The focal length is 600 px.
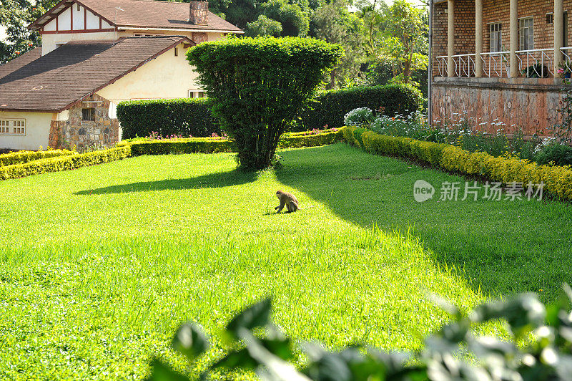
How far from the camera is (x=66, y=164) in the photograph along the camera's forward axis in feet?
72.7

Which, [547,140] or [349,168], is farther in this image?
[349,168]

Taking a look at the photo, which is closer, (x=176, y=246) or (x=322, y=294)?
(x=322, y=294)

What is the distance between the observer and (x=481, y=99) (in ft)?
63.8

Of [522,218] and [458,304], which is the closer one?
[458,304]

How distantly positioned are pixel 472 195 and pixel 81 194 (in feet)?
32.3

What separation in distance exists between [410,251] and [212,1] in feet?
162

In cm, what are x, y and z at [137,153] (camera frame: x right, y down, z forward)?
(-635, -158, 2575)

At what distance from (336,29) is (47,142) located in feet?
108

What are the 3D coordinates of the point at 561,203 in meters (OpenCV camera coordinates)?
(4.80, 0.22, 10.47)

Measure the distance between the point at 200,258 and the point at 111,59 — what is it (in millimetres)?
26649

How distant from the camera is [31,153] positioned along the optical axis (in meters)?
22.8

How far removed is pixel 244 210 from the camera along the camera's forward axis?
12344 mm

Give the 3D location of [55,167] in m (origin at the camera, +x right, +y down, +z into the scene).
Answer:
(-8.34, -0.81, 21.77)

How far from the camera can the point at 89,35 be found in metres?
37.3

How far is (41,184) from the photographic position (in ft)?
60.8

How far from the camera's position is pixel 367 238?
8.43 m

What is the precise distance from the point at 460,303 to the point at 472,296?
0.32 metres

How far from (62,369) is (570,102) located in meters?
12.6

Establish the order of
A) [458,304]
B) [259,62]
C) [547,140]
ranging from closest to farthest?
1. [458,304]
2. [547,140]
3. [259,62]

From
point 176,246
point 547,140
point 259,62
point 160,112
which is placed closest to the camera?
point 176,246

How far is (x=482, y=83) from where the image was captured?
1923cm

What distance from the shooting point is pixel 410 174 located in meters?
15.3
